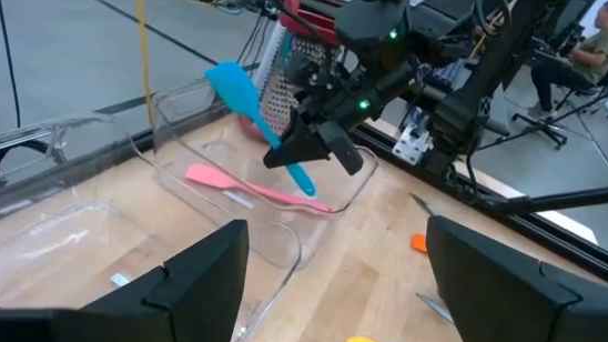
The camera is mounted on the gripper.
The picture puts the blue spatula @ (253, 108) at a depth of 39.5 cm.
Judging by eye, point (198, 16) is 383.9 cm from the camera.
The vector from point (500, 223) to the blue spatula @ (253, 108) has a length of 50.7 cm.
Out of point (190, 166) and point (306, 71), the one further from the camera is point (190, 166).
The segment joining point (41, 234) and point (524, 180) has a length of 340.2 cm.
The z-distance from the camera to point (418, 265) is 48.6 cm.
